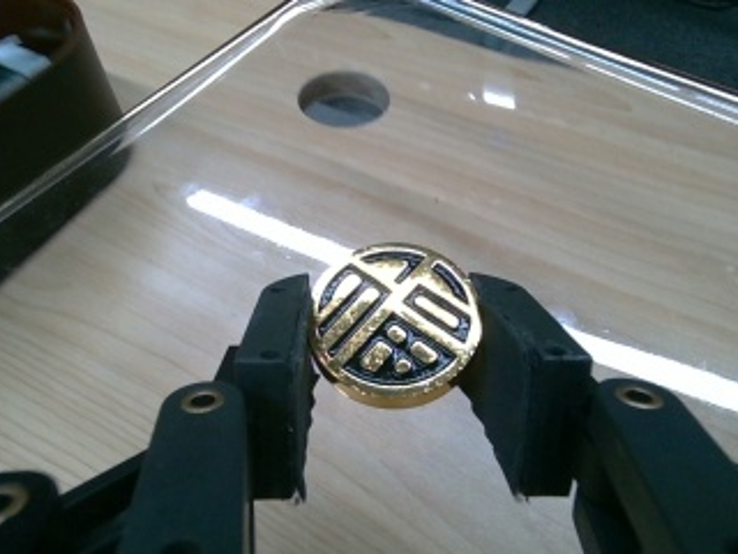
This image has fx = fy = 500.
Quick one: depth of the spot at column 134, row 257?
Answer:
20.8 cm
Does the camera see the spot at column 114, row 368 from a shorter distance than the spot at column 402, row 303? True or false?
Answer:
False
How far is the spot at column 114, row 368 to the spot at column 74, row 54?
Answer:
12.3 cm
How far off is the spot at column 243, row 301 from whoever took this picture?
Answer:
19.9 cm
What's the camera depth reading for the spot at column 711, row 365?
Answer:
19.2 cm
